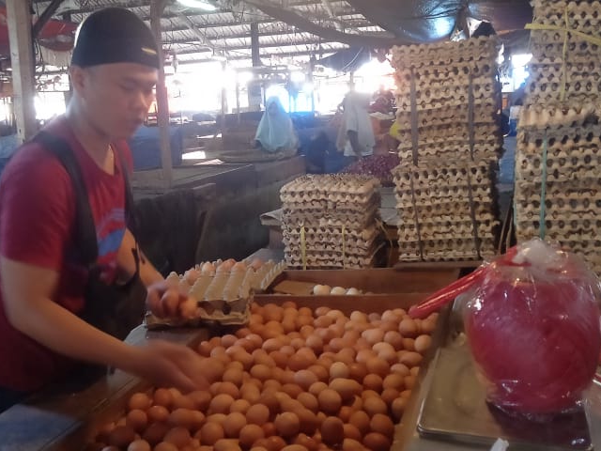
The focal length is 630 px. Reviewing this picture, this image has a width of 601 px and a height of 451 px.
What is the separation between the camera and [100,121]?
5.87 feet

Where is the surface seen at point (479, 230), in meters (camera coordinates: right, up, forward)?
(1.06, -0.03, 3.87)

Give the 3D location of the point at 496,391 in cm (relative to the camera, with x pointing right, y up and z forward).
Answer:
(56, -48, 188)

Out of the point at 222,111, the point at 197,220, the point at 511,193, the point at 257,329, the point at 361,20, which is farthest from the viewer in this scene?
the point at 361,20

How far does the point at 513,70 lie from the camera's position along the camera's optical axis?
12.5 meters

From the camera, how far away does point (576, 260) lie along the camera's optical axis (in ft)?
6.41

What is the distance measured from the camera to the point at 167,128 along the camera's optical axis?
7.64 m

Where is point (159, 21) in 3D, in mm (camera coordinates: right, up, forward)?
(-1659, 2398, 7254)

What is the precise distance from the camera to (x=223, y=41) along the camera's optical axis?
2553 cm

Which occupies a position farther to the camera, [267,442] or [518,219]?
[518,219]

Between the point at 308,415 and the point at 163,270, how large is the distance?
17.2ft

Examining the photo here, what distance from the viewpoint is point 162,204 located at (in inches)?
275

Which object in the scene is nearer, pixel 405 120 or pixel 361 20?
pixel 405 120

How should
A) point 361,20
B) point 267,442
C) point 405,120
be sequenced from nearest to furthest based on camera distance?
point 267,442 → point 405,120 → point 361,20

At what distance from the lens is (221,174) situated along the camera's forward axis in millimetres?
8760

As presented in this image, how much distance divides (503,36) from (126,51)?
24.1 feet

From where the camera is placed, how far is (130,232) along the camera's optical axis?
2.24 m

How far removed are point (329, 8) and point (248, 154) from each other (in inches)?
337

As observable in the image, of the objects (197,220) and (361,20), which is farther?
(361,20)

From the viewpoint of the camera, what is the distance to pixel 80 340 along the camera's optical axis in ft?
5.25

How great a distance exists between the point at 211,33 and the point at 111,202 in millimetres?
22884

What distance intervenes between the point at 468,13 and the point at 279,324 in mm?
5616

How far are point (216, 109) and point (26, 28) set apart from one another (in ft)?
81.4
